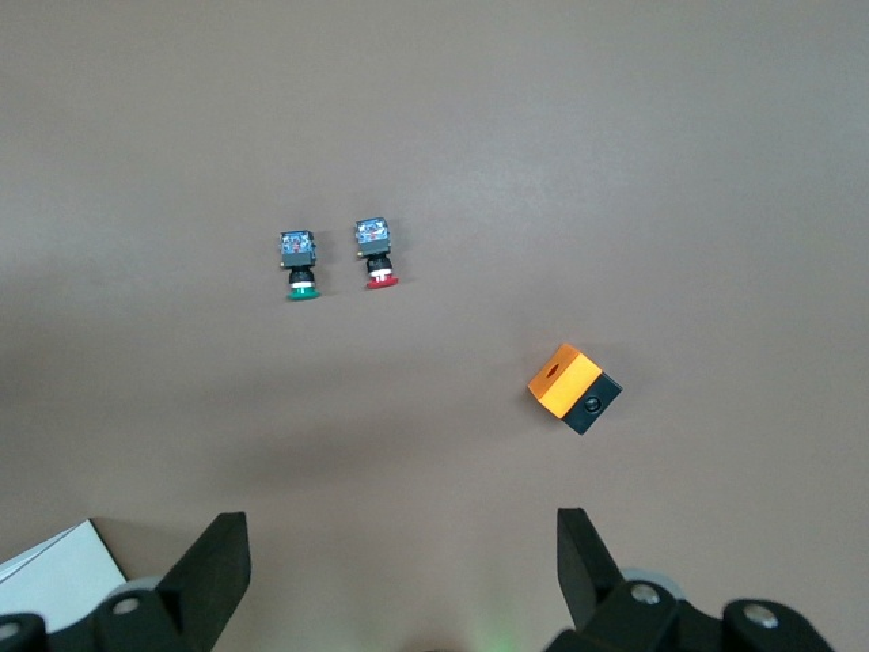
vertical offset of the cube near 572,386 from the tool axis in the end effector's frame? Down by 5 centimetres
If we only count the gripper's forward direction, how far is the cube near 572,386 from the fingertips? 41 centimetres
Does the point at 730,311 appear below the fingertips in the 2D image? No
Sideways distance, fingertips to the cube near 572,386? Right by 16 centimetres
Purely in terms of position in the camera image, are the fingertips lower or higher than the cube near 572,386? Lower
